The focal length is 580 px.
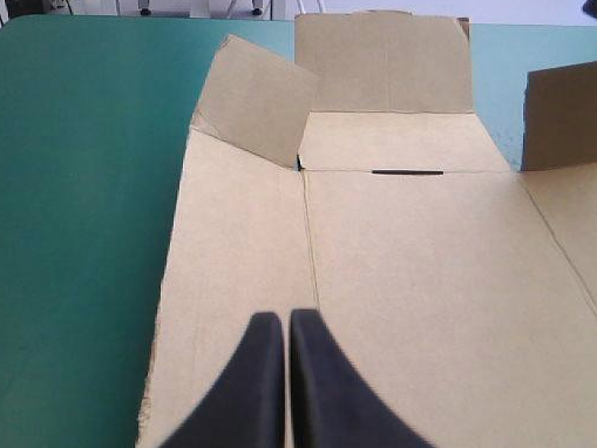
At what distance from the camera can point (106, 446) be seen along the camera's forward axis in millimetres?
298

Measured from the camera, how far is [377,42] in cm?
57.3

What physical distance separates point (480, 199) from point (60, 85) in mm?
423

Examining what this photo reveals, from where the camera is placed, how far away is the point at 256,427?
7.7cm

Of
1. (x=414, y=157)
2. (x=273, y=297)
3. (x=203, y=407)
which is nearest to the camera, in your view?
(x=203, y=407)

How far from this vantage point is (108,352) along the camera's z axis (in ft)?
1.116

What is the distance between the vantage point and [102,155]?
493mm

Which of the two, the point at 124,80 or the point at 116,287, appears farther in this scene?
the point at 124,80

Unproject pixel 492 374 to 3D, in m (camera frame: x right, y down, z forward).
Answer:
(0.111, 0.087, 0.344)

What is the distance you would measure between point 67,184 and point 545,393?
36.8cm

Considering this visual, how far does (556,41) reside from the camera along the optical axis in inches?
28.55

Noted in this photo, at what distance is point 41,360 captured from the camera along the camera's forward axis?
333mm

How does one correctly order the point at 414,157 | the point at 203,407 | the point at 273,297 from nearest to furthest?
1. the point at 203,407
2. the point at 273,297
3. the point at 414,157

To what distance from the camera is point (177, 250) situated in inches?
13.87

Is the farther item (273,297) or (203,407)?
(273,297)

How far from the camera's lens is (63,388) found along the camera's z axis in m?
0.320

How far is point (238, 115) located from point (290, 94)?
0.049 metres

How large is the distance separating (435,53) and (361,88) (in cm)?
8.2

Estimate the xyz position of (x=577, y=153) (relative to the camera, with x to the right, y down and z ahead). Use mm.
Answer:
(238, -61, 506)

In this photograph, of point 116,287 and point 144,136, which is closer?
point 116,287

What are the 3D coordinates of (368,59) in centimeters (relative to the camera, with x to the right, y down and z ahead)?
(7.0, -16.4, 57.3)

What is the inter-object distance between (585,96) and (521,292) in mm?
191

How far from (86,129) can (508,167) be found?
378 mm
